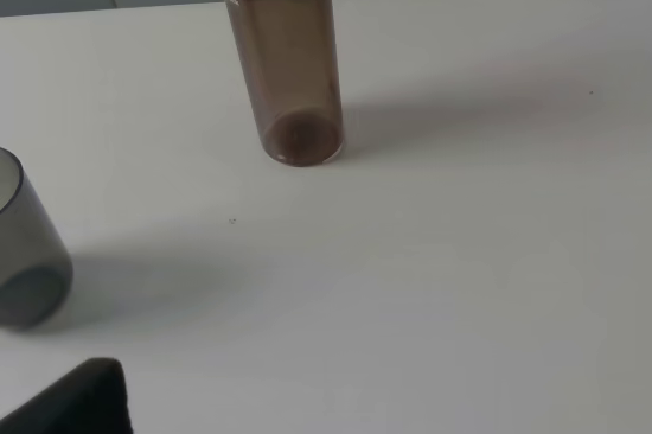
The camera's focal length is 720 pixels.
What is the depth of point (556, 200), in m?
0.49
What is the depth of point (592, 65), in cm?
58.9
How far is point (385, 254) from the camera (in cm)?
46.3
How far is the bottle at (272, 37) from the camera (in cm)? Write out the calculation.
Physical span ≈ 6.0 cm
Opposite edges: (236, 41), (334, 31)
Span in pixels = √((334 - 236)² + (41 - 31)²) = 99 px
Distance from the camera = focal length × physical span / span in pixels = 720 × 6.0 / 99 = 43.6 cm
